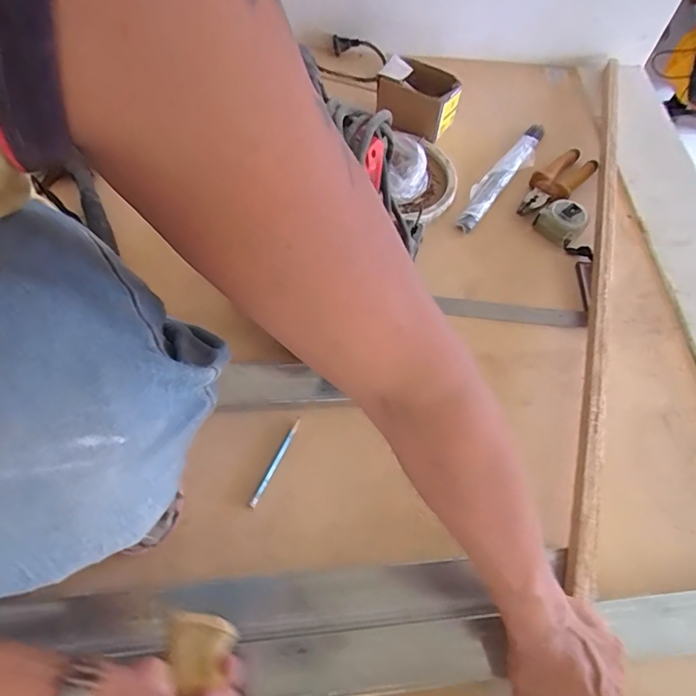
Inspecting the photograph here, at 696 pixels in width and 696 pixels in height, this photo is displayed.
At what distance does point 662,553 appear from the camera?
19.57 inches

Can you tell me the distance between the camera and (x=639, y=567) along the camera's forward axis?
0.495 m

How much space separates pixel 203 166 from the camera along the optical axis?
0.494 feet

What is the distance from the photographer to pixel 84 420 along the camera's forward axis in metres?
0.149

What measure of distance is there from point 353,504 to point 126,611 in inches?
8.99

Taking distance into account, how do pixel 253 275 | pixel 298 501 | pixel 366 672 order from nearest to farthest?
1. pixel 253 275
2. pixel 366 672
3. pixel 298 501

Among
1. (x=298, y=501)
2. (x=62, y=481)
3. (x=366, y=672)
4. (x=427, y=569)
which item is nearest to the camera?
(x=62, y=481)

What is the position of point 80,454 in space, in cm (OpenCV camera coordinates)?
(-8.4, 3.3, 15.0)

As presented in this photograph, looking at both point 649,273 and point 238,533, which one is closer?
point 238,533

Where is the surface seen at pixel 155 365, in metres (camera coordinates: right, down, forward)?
(-0.067, 0.006, 0.166)

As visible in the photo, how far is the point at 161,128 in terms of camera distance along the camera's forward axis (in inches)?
5.40

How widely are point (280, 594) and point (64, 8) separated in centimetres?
45.0

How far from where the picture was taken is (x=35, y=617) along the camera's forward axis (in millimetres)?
403

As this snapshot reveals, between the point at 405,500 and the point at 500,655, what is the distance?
6.38 inches

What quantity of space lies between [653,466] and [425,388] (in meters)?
0.452

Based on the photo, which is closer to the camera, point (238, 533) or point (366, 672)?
point (366, 672)

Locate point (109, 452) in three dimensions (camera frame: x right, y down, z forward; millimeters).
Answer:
(-78, 34, 156)

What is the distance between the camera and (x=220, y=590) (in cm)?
43.7

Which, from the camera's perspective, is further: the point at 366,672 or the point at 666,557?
the point at 666,557

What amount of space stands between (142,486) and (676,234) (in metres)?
0.827

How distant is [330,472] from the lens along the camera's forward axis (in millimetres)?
518

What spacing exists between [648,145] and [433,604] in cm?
96.5

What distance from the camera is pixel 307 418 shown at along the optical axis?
0.543m
